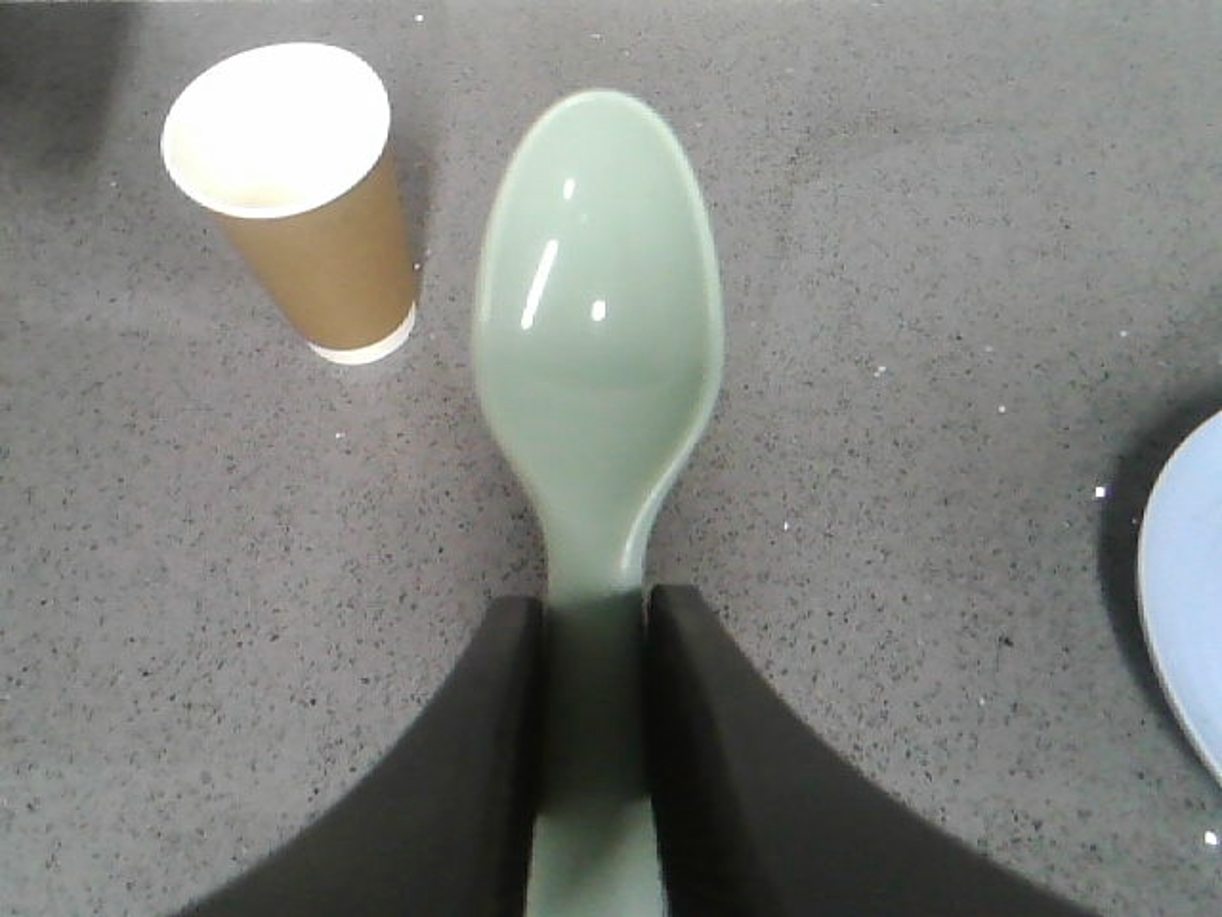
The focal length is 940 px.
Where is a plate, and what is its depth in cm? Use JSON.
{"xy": [1180, 526], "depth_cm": 39.1}
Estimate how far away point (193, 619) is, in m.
0.409
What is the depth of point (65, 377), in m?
0.472
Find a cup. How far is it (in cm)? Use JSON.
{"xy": [273, 138], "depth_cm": 41.0}
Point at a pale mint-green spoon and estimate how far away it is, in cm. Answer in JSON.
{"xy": [596, 342], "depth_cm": 16.2}
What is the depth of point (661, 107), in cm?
55.0
